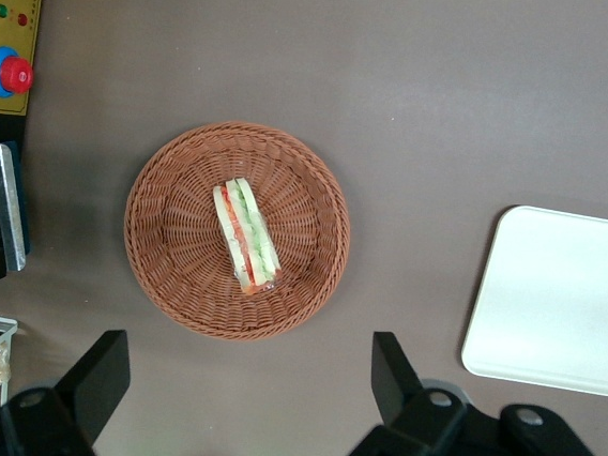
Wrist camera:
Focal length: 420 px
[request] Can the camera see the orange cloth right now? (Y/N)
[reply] N
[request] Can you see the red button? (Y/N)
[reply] Y
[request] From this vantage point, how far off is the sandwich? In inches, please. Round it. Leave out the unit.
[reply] 20
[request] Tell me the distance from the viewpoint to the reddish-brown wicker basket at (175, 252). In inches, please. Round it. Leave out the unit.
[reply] 23
